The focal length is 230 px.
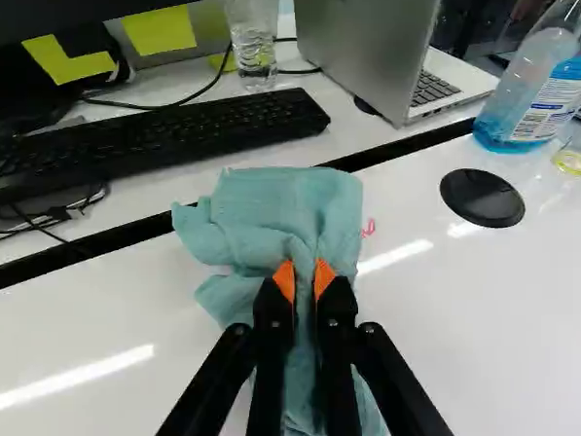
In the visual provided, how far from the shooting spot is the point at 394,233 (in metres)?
0.23

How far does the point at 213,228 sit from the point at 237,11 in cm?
32.0

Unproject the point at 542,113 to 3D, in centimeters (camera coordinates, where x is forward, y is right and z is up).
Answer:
(24.7, 28.7, 12.0)

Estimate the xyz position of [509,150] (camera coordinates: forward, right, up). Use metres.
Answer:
(0.292, 0.290, 0.090)

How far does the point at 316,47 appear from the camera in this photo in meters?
0.42

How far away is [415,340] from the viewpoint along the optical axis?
173 mm

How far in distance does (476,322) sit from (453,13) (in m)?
2.54

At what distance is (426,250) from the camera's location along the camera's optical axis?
220 millimetres

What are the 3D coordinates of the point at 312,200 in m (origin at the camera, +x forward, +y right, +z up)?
(0.198, 0.019, 0.014)

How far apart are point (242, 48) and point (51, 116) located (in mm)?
320

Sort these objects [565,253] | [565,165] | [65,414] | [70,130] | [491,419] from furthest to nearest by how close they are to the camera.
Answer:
[70,130], [565,165], [565,253], [65,414], [491,419]

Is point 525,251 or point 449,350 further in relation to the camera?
point 525,251

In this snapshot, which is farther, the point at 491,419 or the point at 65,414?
the point at 65,414

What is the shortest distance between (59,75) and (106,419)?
0.39 metres

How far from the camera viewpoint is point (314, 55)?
0.44 meters

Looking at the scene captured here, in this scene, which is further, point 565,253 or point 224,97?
point 224,97

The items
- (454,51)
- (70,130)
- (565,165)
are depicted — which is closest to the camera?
(565,165)

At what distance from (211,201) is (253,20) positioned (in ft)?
0.95

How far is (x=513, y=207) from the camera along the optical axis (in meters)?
0.24

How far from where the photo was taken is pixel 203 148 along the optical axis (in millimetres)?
298

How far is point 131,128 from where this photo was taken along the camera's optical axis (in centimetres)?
32.0

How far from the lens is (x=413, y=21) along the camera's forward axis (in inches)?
9.54

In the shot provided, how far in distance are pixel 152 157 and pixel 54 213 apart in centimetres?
11.5
